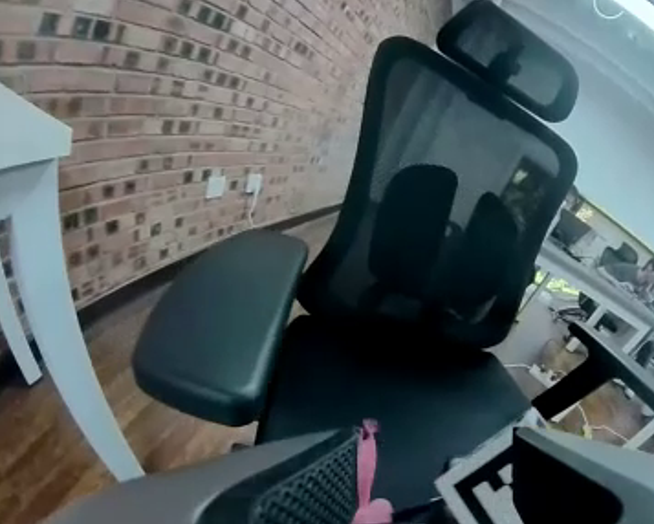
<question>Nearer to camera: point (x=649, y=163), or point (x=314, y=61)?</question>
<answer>Point (x=314, y=61).</answer>
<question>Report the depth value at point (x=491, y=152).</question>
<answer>Approx. 18.5 inches.</answer>
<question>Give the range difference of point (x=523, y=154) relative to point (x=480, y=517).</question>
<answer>Approx. 14.9 inches.</answer>
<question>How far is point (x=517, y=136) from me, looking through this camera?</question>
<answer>Approx. 18.5 inches.</answer>
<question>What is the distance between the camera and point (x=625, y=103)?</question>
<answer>Approx. 59.6 inches.</answer>
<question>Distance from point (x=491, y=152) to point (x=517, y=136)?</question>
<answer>Approx. 3.3 inches.</answer>
